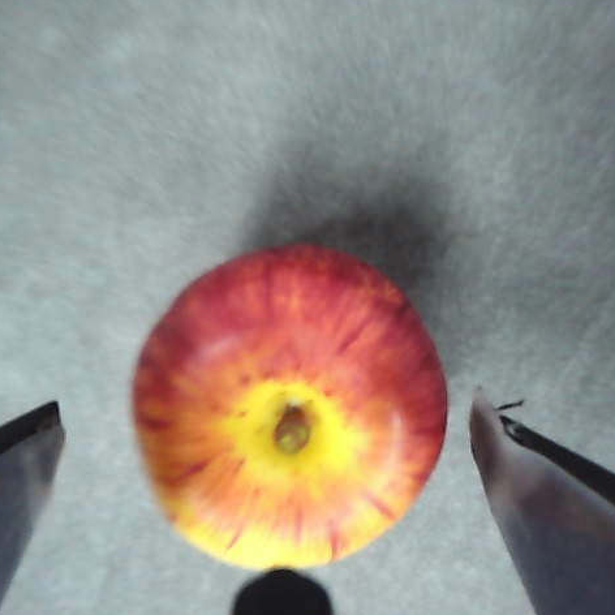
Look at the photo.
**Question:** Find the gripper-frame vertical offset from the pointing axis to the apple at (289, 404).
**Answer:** Up 0.4 inches.

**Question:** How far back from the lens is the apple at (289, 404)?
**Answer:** Approximately 4.8 inches.

